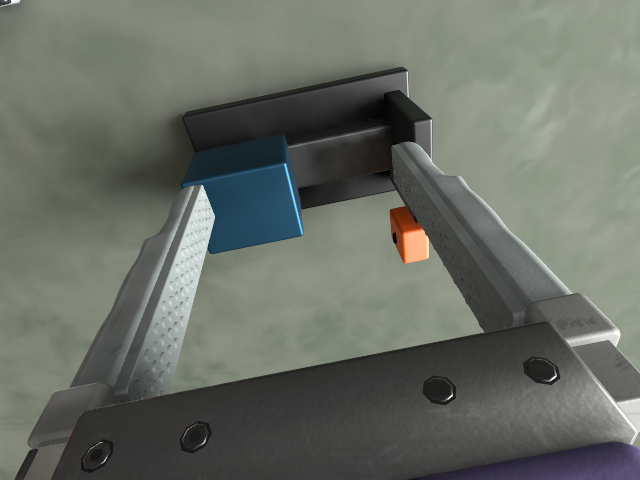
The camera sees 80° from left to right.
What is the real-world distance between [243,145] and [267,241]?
5.7 cm

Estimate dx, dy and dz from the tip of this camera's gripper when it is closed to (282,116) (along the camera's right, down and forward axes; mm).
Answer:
(-15, -51, 69)

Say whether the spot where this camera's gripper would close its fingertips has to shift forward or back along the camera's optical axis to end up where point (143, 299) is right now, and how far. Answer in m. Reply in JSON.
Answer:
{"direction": "back", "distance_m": 0.063}

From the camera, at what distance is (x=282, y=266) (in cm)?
31.5

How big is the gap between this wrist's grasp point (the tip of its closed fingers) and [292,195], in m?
0.034

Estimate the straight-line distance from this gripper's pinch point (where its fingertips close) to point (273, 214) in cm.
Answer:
4.3

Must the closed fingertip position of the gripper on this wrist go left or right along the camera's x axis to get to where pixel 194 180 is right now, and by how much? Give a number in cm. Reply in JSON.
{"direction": "left", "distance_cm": 5.4}

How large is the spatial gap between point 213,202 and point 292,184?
0.137 feet

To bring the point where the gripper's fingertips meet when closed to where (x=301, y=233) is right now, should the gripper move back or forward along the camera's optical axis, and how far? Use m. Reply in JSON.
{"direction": "forward", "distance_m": 0.047}

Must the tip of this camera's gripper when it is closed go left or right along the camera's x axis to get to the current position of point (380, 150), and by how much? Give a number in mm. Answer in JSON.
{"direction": "right", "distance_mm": 46}

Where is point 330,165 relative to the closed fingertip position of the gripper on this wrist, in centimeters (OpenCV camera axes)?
(1.5, -2.2, 7.3)

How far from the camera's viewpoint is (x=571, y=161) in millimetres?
286

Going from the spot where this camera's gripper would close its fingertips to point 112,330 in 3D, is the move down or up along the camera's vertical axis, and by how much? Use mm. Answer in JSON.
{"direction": "down", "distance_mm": 48}

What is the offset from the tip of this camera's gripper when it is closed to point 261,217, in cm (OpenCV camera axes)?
(-2.3, 1.3, 3.9)

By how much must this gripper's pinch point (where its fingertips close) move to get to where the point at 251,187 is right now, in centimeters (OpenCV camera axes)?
(-2.6, -0.2, 2.8)

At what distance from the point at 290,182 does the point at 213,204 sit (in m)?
0.042

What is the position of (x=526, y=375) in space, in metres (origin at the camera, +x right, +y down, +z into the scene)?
(0.030, 0.020, 0.056)

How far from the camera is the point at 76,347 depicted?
344mm

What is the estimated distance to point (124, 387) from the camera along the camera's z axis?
0.081m

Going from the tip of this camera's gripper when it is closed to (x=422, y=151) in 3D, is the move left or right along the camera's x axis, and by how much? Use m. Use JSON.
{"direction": "right", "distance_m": 0.049}
